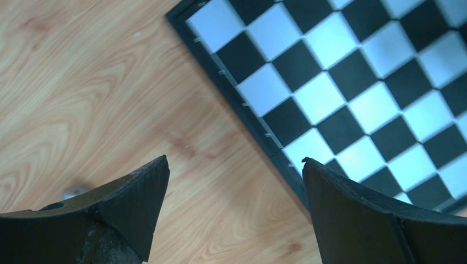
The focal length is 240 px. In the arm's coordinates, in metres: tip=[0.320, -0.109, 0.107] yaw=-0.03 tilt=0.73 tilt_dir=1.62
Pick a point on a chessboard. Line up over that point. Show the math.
Chessboard: at (336, 72)
Where the gripper would land: (242, 135)
Gap right in the picture ~ 0.083 m
Gap up in the picture ~ 0.063 m
Picture right, in the arm's axes = (cos(yaw), sin(yaw)) = (cos(-0.03), sin(-0.03)) = (1.000, -0.030)
Picture up, in the arm's axes = (-sin(yaw), cos(yaw)) = (0.030, 1.000)
Move = gap right * picture right + gap up * picture up = 0.083 * (1.000, -0.030) + 0.063 * (0.030, 1.000) = (0.085, 0.061) m
Goal = tip + move = (0.320, -0.109) + (0.085, 0.061) = (0.405, -0.048) m
Distance to move = sqrt(0.085**2 + 0.061**2) = 0.105 m
Lined up already (within 0.02 m)? 0.105 >= 0.02, so no
